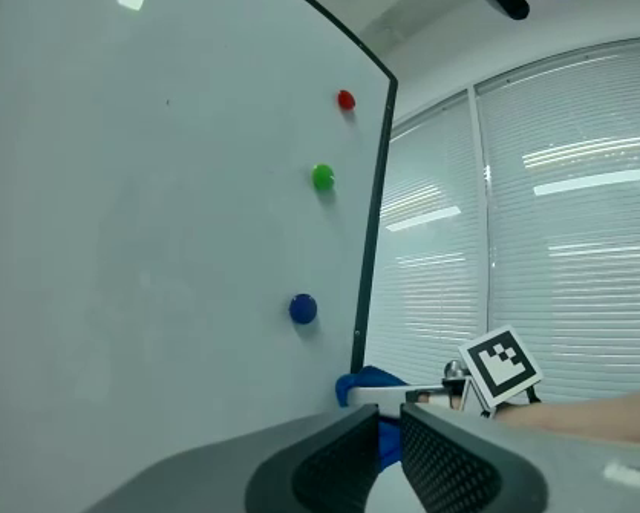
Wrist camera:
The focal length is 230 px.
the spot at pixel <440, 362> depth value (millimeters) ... 671
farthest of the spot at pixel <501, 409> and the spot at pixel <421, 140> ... spot at pixel <421, 140>
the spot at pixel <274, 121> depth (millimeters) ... 249
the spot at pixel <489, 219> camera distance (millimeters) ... 650
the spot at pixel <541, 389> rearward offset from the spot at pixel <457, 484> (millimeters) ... 335
